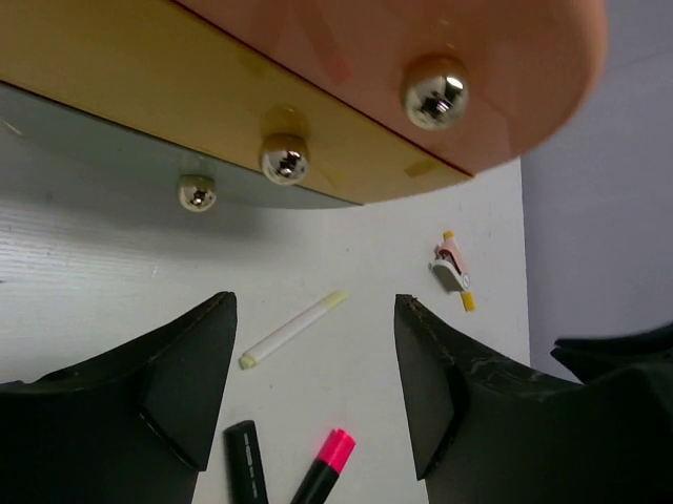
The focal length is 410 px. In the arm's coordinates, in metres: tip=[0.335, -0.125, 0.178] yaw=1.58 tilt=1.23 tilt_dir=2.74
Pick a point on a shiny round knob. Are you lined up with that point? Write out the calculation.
Shiny round knob: pixel (435, 93)
Where the gripper would land if lowered vertically: (126, 310)
Error right in the image ≈ 0.004 m
Error up in the image ≈ 0.064 m
Image right, in the arm's axes = (cos(yaw), sin(yaw)) = (cos(1.58), sin(1.58)) = (-0.009, 1.000)
Image up, in the arm's axes = (-sin(yaw), cos(yaw)) = (-1.000, -0.009)
Move = error right × image right + error up × image up = 0.004 × (-0.009, 1.000) + 0.064 × (-1.000, -0.009) = (-0.064, 0.003) m
Target = tip + move = (0.335, -0.125) + (-0.064, 0.003) = (0.271, -0.122) m
Distance to move = √((-0.064)² + 0.003²) = 0.064 m
Lined up (within 0.02 m)? 0.064 ≥ 0.02, so no
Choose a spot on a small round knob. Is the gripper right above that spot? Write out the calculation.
Small round knob: pixel (197, 196)
Where the gripper would land if lowered vertically: (126, 310)
Error right in the image ≈ 0.008 m
Error up in the image ≈ 0.062 m
Image right, in the arm's axes = (cos(yaw), sin(yaw)) = (cos(1.58), sin(1.58)) = (-0.009, 1.000)
Image up, in the arm's axes = (-sin(yaw), cos(yaw)) = (-1.000, -0.009)
Move = error right × image right + error up × image up = 0.008 × (-0.009, 1.000) + 0.062 × (-1.000, -0.009) = (-0.062, 0.007) m
Target = tip + move = (0.335, -0.125) + (-0.062, 0.007) = (0.273, -0.118) m
Distance to move = √((-0.062)² + 0.007²) = 0.062 m
Lined up (within 0.02 m)? 0.062 ≥ 0.02, so no
